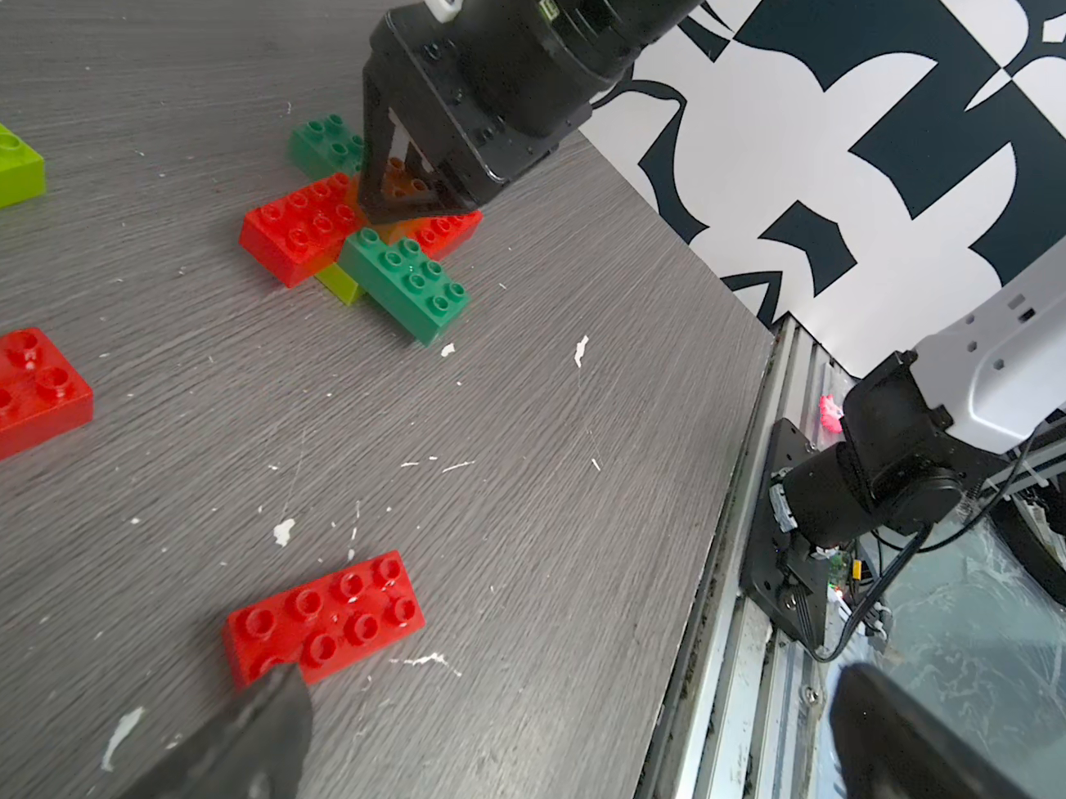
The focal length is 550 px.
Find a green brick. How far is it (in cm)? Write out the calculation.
Location: (402, 279)
Opposite edges: (355, 233), (450, 322)
Size in the image = √((450 - 355)² + (322 - 233)²) = 130 px
Actual size ≈ 6.6 cm
Distance from the camera = focal length · actual size / size in the image = 550 · 6.6 / 130 = 27.9 cm
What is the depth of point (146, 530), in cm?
20.0
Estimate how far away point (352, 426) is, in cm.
27.0
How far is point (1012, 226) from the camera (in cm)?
57.1
